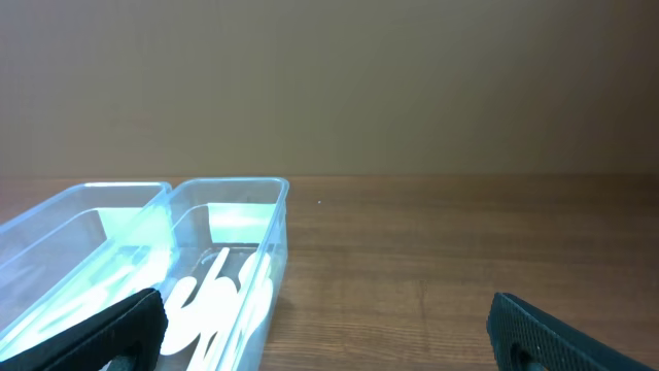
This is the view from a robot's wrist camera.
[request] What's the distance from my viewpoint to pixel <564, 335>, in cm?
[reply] 6.7 centimetres
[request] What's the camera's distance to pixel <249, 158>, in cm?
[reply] 63.9 centimetres
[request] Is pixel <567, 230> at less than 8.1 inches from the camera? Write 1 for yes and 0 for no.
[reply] 0
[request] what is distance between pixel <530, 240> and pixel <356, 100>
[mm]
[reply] 335 millimetres
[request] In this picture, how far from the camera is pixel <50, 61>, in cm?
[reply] 58.2 centimetres
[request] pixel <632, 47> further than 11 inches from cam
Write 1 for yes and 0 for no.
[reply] 1
